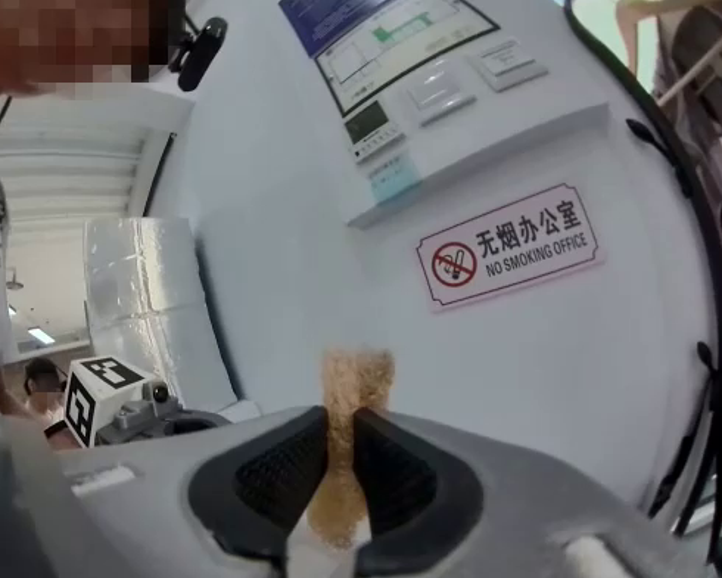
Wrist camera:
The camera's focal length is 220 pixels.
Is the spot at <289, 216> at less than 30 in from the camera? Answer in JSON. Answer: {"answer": true}
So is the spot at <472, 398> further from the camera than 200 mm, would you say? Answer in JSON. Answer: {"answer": true}
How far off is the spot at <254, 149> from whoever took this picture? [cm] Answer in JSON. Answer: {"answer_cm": 52.3}
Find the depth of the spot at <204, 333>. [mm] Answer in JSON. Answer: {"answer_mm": 610}
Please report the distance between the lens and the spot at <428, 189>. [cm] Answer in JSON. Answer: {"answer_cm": 31.5}
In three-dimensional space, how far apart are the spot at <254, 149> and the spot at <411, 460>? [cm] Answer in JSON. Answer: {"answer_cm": 71.3}
